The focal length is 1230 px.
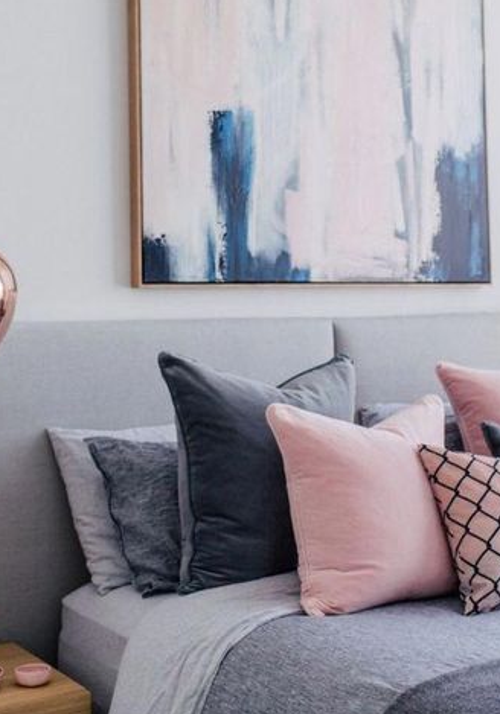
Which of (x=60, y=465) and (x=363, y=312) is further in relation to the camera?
(x=363, y=312)

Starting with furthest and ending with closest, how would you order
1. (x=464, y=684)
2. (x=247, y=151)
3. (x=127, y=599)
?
(x=247, y=151) > (x=127, y=599) > (x=464, y=684)

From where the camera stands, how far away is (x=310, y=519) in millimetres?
2324

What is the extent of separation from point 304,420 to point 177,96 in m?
0.96

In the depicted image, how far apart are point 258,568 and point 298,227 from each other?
3.29 feet

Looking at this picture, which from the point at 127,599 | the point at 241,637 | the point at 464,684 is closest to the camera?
the point at 464,684

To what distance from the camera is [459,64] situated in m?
3.40

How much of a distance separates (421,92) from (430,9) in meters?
0.24

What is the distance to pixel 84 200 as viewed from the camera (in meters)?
2.85

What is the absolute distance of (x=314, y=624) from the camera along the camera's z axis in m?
2.16

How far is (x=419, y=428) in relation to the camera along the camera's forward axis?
262cm

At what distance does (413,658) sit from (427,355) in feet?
4.48

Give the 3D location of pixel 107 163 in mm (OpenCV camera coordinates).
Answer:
(-336, -456, 2882)

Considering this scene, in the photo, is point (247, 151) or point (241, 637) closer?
point (241, 637)

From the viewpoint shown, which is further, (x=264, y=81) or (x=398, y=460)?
(x=264, y=81)

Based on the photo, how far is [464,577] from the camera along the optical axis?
7.56 feet

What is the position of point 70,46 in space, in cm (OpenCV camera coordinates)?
(-42, -72, 283)

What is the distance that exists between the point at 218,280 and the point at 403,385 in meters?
0.56

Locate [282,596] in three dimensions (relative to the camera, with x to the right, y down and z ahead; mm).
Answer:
(62, 447, 2329)

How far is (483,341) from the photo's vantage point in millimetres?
3344

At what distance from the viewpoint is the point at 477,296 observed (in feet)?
11.4

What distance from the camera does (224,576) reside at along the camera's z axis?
2435 millimetres

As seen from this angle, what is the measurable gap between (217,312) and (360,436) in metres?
0.74
